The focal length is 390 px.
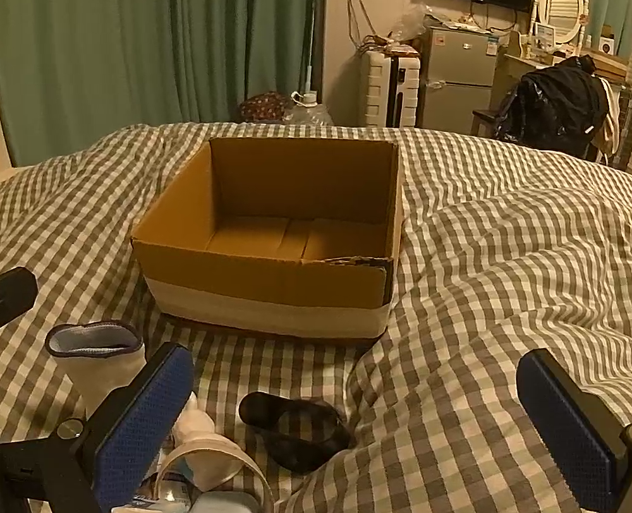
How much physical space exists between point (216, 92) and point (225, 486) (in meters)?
2.468

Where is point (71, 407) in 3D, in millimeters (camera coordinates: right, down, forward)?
(-198, 122, 250)

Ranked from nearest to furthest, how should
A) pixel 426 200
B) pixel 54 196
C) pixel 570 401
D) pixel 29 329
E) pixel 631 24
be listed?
pixel 570 401
pixel 29 329
pixel 54 196
pixel 426 200
pixel 631 24

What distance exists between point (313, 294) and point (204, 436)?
13.4cm

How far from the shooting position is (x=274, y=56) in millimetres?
2276

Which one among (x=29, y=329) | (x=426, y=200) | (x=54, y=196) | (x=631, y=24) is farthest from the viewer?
(x=631, y=24)

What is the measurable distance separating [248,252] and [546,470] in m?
0.364

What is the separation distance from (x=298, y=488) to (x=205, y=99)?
2494 millimetres

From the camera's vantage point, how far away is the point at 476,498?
146 millimetres

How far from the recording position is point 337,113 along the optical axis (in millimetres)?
2355

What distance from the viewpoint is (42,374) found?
24.8 cm

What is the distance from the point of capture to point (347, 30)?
204.9 cm

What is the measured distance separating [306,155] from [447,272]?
0.649 feet

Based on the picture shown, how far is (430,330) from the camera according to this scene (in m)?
0.298

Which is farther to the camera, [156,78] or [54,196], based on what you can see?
[156,78]

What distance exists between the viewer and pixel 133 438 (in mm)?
72

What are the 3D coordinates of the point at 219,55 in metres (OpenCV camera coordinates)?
(-0.633, -1.244, 2.173)

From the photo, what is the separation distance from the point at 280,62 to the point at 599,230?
2.336m

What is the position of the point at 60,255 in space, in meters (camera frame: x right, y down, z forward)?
(-0.257, 0.003, 0.330)

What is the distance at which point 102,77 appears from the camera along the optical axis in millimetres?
1259

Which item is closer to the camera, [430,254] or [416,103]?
[430,254]

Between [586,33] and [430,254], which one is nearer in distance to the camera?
[430,254]

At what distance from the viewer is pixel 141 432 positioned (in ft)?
0.249
